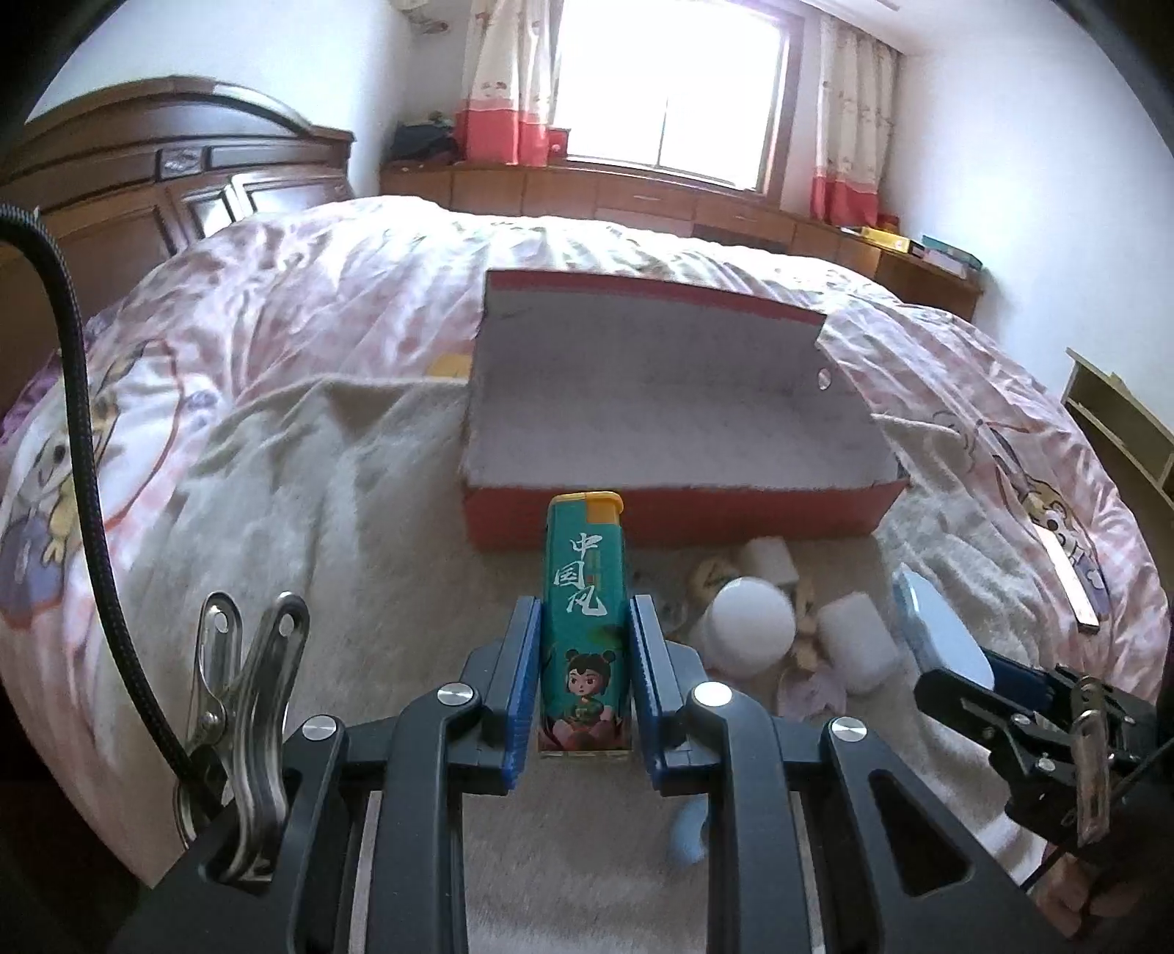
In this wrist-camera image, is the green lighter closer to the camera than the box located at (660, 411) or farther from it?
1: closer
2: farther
1
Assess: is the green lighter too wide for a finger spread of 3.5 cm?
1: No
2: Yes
1
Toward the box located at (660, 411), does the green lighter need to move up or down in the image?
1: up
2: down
1
